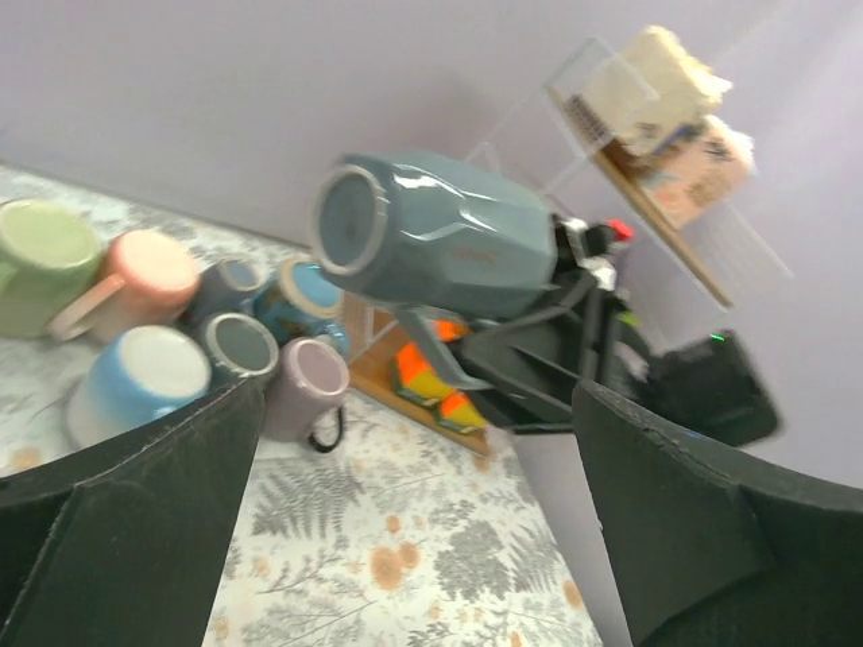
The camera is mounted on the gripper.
Suppose a pointer is wrongly resting on the purple mug at [310, 384] instead of the green mug at [49, 248]. To fix it, should it slide right or left in the picture?
left
If you stood facing the lens, would the pink mug at [149, 282] be on your right compared to the purple mug at [310, 384]?
yes
Is the pink mug at [149, 282] lost if only the left half of the frame is kept?
no
Which has less clearance from the photo's top edge, the purple mug at [310, 384] or the green mug at [49, 248]?
the green mug
Starting from the centre of the picture, which direction leads away from the green mug at [49, 248], left or right?
right
